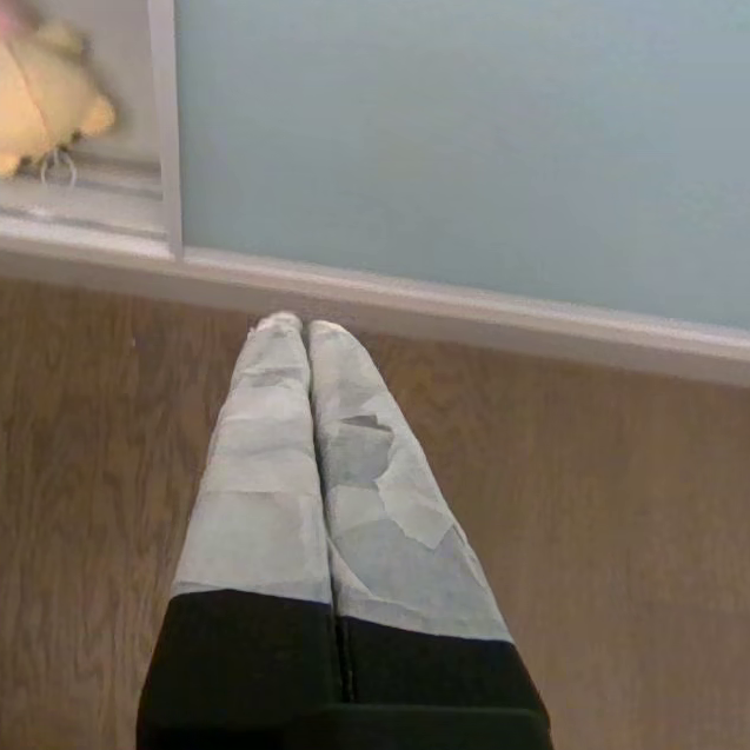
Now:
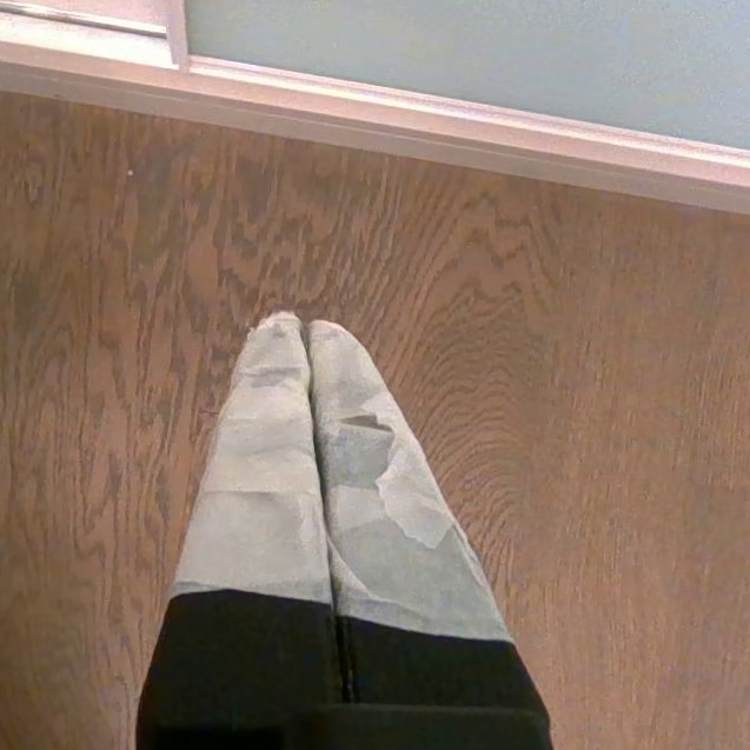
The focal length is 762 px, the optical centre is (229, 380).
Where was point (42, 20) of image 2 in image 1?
[69, 224]
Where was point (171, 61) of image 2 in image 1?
[169, 253]
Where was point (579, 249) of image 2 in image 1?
[506, 399]
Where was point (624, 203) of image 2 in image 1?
[538, 362]
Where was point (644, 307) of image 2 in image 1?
[566, 446]
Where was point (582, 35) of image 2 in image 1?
[471, 222]
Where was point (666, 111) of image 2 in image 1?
[549, 280]
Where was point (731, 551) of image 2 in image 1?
[678, 664]
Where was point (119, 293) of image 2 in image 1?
[122, 439]
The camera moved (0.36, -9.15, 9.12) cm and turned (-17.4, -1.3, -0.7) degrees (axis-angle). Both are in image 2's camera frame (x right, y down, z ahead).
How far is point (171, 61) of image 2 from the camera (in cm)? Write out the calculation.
In image 1: (169, 253)
Lens distortion: small
Corrected for the turn = (169, 253) rotated by (17.4, 1.3, 0.7) degrees = (184, -6)
Disparity in y = -6 − 61 = -67 px
Pixels from centre = -6 − 380 = -386 px
Depth = (focal length × move down − pixels from centre × move ahead) / disparity = (762 × (-9.15) − (-386) × 9.12) / (-67) = (-6972.3 − (-3520.32)) / (-67) = -3451.98 / (-67) = 51.5 cm
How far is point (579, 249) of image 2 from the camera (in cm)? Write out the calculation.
In image 1: (506, 399)
Lens distortion: small
Corrected for the turn = (506, 399) rotated by (17.4, 1.3, 0.7) degrees = (538, 165)
Disparity in y = 165 − 249 = -84 px
Pixels from centre = 165 − 380 = -215 px
Depth = (focal length × move down − pixels from centre × move ahead) / disparity = (762 × (-9.15) − (-215) × 9.12) / (-84) = (-6972.3 − (-1960.8)) / (-84) = -5011.5 / (-84) = 59.7 cm
